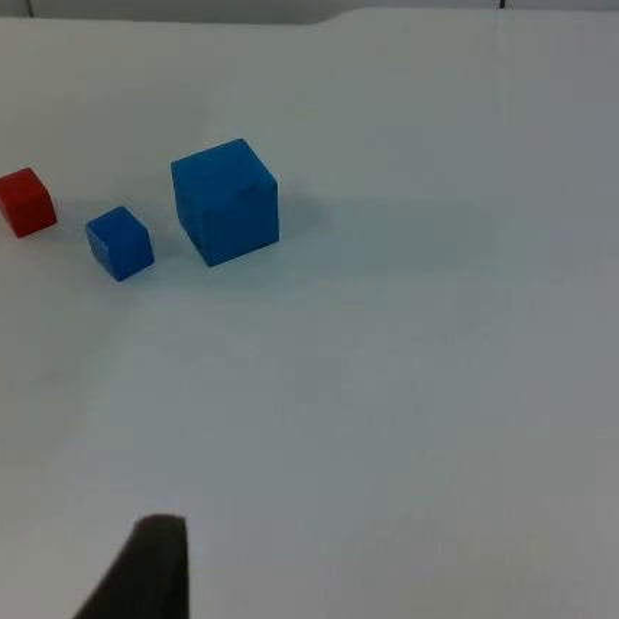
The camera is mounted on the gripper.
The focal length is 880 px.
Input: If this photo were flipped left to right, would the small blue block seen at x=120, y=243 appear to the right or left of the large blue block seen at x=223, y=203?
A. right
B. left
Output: A
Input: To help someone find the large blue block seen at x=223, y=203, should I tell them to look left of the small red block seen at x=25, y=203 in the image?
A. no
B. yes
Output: A
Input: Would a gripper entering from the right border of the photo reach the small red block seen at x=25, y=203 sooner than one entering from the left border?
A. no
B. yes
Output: A
